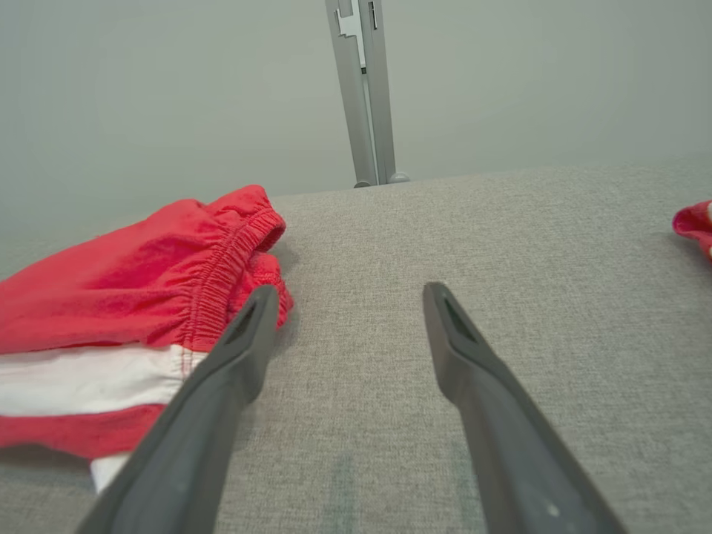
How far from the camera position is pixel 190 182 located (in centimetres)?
70.2

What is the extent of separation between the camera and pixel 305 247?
0.282m

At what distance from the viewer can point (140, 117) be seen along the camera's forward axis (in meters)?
0.629

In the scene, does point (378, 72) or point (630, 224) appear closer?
point (630, 224)

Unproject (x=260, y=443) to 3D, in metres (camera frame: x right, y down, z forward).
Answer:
(-0.043, 0.080, 0.164)

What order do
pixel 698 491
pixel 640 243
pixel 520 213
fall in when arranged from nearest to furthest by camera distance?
pixel 698 491 < pixel 640 243 < pixel 520 213

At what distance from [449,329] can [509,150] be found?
2.026ft

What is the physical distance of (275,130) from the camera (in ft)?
2.067

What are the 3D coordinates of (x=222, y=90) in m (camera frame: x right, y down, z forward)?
(-0.223, -0.295, 0.593)

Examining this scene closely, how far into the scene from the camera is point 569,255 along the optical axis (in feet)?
0.766

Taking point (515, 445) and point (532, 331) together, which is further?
point (532, 331)

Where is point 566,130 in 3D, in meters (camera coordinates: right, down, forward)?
(0.334, -0.217, 0.593)

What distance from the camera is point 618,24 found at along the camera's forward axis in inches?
19.58

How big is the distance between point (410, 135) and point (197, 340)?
553 millimetres

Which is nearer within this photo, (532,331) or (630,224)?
(532,331)

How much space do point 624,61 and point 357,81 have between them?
1.256ft

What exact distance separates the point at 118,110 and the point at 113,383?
0.665 m

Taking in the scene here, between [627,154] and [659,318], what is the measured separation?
546 millimetres

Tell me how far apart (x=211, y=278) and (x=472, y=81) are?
21.20 inches

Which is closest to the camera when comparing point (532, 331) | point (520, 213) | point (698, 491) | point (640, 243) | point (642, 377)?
point (698, 491)

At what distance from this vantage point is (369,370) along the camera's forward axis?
185 millimetres

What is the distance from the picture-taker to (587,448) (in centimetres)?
14.6

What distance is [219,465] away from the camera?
0.067 metres
